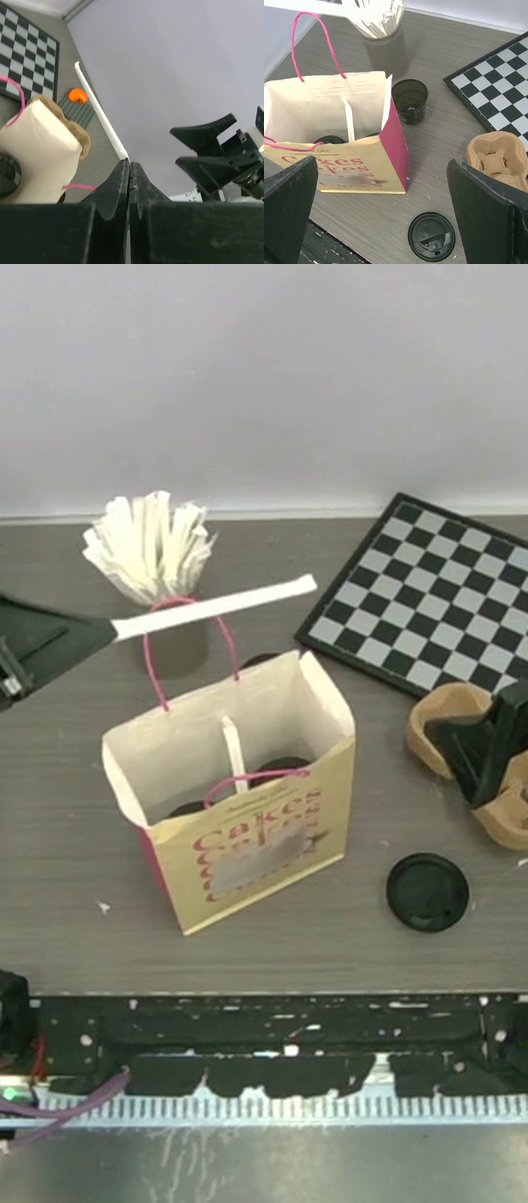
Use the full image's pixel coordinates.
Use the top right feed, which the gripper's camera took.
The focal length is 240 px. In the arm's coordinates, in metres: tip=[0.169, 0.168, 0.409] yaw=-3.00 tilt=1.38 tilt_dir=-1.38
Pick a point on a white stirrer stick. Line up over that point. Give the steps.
White stirrer stick: at (348, 118)
Spot straight below the gripper: (425, 233)
Error right in the image: about -0.113 m
Error up in the image: about 0.181 m
Image right, in the arm's axes = (cos(yaw), sin(yaw)) = (cos(-3.00), sin(-3.00)) = (-0.990, -0.141)
Image up, in the arm's axes = (-sin(yaw), cos(yaw)) = (0.141, -0.990)
Move = error right * image right + error up * image up = -0.113 * (-0.990, -0.141) + 0.181 * (0.141, -0.990) = (0.137, -0.163) m
Target = tip + move = (0.169, 0.168) + (0.137, -0.163) = (0.306, 0.005) m
Length of the move = sqrt(0.137^2 + (-0.163)^2) = 0.213 m
Already lined up (within 0.02 m)? 0.213 >= 0.02, so no
